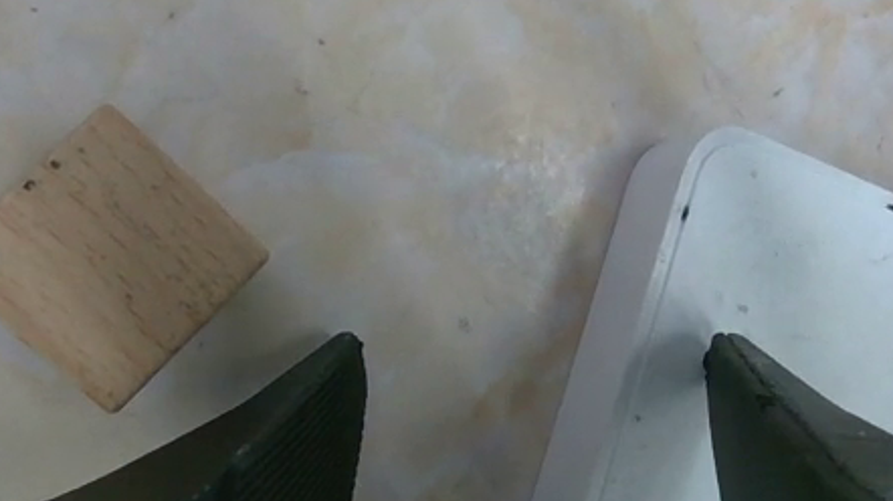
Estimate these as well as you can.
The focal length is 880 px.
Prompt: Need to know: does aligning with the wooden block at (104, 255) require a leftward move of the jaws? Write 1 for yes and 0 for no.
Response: 1

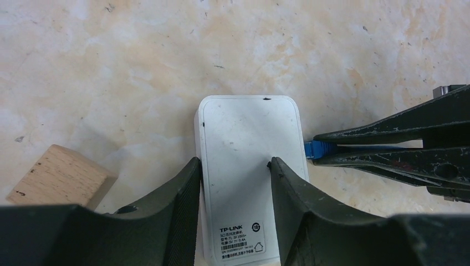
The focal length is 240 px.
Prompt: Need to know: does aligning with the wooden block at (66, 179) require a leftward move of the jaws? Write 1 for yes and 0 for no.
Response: 1

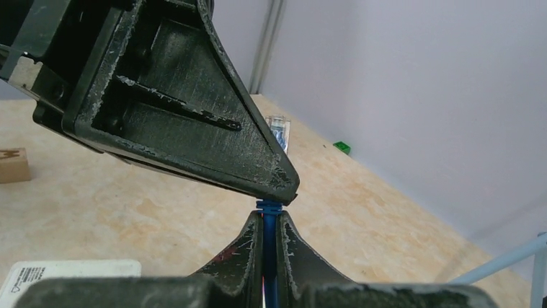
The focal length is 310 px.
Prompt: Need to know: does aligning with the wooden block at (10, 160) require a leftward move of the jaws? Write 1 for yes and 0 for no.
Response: 1

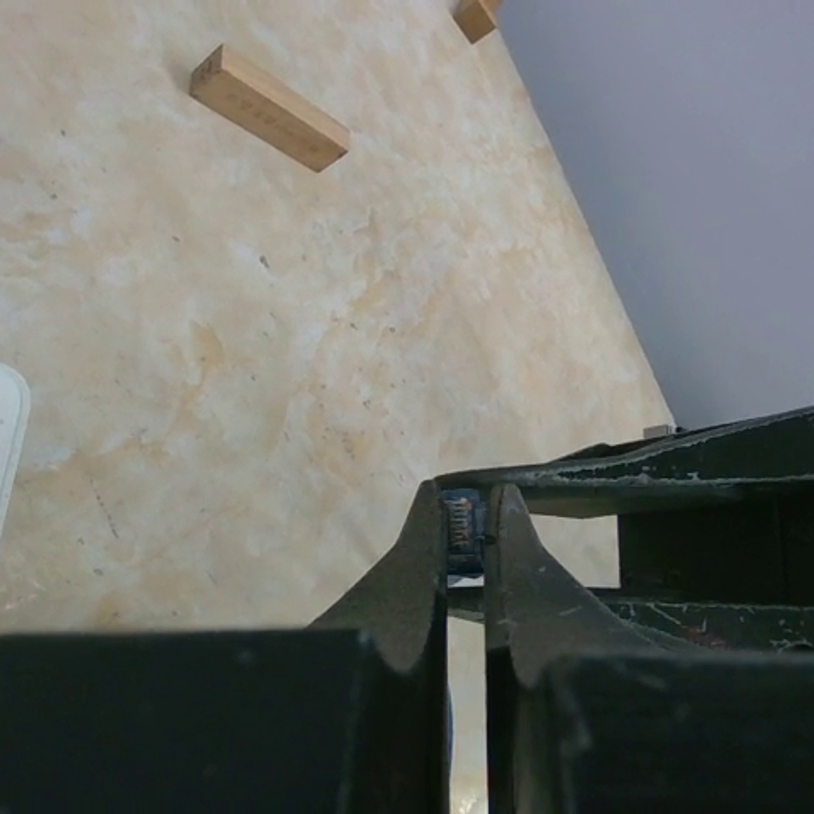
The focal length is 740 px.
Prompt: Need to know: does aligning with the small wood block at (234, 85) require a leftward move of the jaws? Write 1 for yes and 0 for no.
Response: 1

